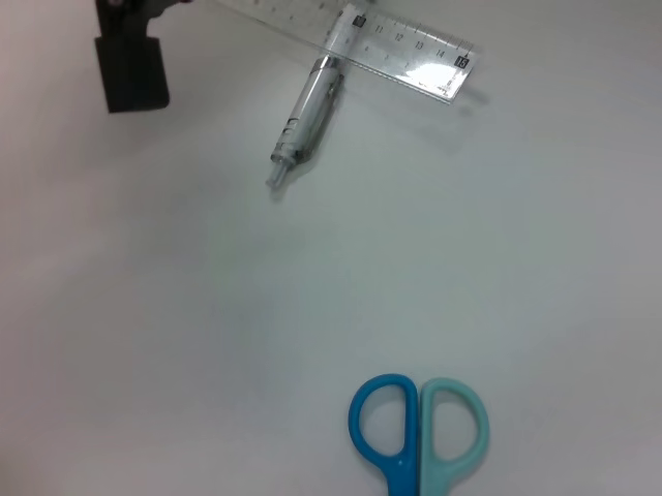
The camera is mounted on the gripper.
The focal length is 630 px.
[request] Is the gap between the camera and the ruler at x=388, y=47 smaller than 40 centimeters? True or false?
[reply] True.
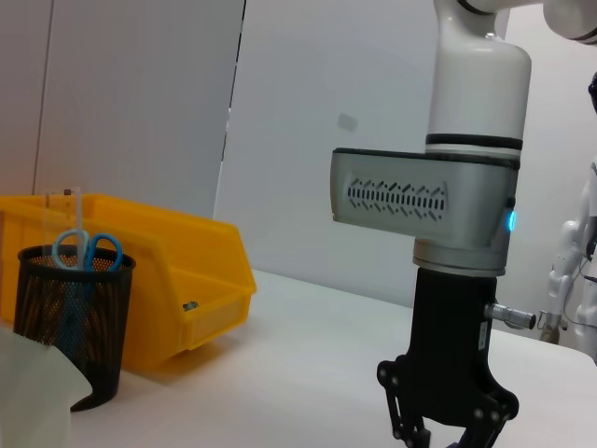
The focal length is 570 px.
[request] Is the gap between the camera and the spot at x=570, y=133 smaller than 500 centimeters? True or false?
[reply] True.
